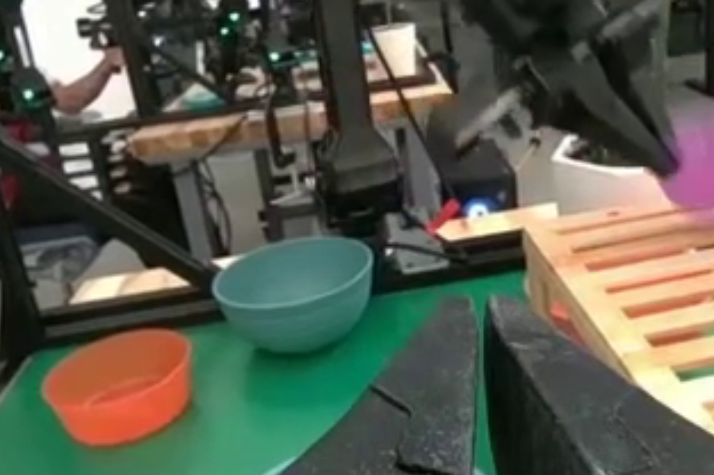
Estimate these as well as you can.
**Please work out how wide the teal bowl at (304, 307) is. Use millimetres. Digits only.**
135

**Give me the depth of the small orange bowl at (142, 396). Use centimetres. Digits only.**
55.4

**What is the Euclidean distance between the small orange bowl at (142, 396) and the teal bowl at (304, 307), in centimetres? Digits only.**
13.9

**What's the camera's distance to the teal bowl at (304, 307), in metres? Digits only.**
0.606

